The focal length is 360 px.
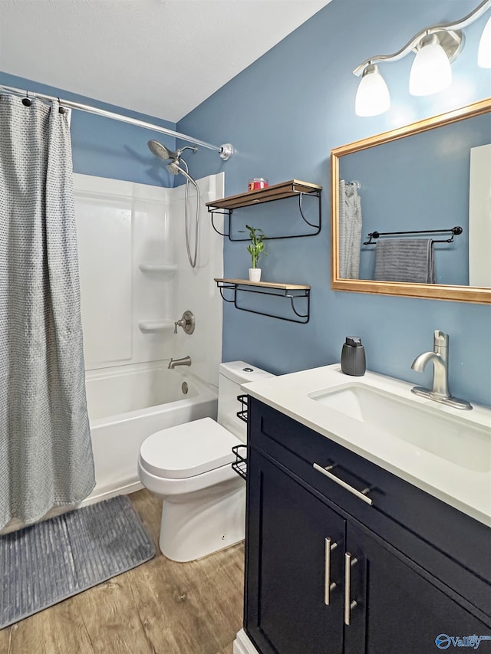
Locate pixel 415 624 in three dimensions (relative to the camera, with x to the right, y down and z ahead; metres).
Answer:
(0.33, 0.58, 0.69)

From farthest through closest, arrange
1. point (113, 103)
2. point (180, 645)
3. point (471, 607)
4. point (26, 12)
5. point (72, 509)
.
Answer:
1. point (113, 103)
2. point (72, 509)
3. point (26, 12)
4. point (180, 645)
5. point (471, 607)

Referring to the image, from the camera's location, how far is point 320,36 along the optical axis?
150 centimetres

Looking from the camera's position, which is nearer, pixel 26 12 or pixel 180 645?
pixel 180 645

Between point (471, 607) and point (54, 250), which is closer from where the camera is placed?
point (471, 607)

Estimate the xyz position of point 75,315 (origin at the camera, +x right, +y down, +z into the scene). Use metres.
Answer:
(-0.83, -0.06, 1.73)

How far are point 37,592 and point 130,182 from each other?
2.41 m

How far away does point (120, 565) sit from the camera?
158 centimetres

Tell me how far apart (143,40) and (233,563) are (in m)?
2.51

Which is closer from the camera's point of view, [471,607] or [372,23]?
[471,607]

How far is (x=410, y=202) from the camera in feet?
3.88

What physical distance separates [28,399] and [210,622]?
121 centimetres

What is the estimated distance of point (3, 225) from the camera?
1.59 m

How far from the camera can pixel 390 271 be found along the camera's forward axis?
1.24 meters

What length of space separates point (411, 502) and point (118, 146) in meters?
2.74

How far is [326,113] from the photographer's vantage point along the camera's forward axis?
1.48 metres

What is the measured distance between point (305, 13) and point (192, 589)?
2.48m

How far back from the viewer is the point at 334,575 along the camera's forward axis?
0.86m

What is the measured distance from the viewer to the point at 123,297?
104 inches

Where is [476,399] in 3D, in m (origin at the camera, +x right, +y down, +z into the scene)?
(0.70, 0.22, 1.07)

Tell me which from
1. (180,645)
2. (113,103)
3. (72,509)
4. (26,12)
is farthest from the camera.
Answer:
(113,103)

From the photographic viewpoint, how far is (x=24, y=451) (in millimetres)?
1666

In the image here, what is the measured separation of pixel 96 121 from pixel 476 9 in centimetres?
226
